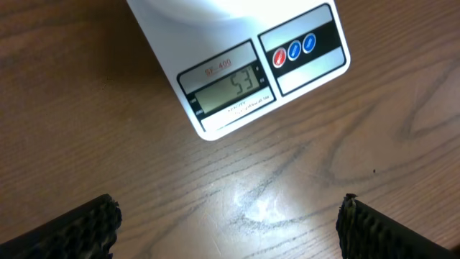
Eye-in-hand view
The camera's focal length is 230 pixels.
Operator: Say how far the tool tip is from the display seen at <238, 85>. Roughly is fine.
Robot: ~12 cm.
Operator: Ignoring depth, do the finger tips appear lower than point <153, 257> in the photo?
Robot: No.
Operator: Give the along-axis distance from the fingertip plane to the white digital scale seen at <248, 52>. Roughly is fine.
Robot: ~13 cm.
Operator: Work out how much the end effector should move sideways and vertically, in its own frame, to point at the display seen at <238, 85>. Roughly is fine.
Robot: Right 1 cm, up 2 cm.
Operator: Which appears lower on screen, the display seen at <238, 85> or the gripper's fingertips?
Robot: The gripper's fingertips.
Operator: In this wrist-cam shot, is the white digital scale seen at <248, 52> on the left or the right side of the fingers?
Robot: Right.
